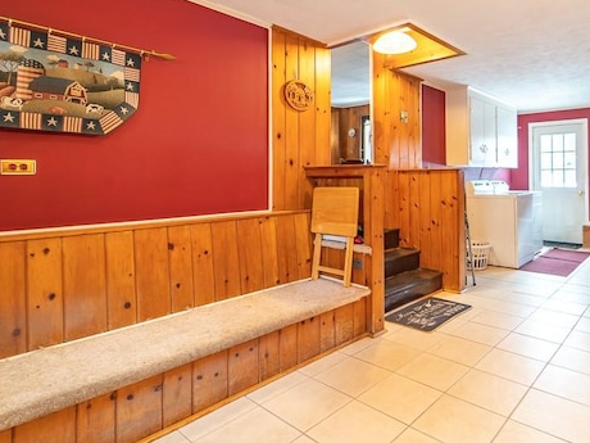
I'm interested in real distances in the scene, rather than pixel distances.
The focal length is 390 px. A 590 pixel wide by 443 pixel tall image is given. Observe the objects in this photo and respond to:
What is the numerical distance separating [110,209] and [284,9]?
5.91 ft

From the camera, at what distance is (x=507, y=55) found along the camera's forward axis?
11.8 feet

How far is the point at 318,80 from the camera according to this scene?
342cm

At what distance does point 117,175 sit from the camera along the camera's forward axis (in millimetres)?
2398

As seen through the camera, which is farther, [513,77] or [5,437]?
[513,77]

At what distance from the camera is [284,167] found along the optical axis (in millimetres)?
3213

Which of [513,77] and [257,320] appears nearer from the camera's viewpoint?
[257,320]

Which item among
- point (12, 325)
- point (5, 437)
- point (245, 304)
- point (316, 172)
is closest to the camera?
point (5, 437)

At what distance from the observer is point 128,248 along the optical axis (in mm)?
2331

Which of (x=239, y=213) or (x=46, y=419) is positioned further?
(x=239, y=213)

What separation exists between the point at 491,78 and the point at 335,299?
369 centimetres

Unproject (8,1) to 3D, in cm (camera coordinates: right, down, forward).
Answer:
(-141, -110, 204)

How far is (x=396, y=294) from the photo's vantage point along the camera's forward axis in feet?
11.6

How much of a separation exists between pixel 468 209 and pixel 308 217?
302 cm

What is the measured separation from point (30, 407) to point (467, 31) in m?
3.63

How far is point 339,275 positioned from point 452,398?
123 cm

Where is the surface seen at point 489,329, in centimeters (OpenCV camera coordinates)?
(156, 86, 297)

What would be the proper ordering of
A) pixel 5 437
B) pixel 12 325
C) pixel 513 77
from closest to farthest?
pixel 5 437, pixel 12 325, pixel 513 77

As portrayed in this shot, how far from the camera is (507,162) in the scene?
232 inches

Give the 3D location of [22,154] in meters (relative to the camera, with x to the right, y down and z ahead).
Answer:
(-1.36, -0.35, 2.12)

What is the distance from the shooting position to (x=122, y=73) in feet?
7.70

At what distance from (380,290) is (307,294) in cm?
64

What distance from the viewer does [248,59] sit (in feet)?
9.64
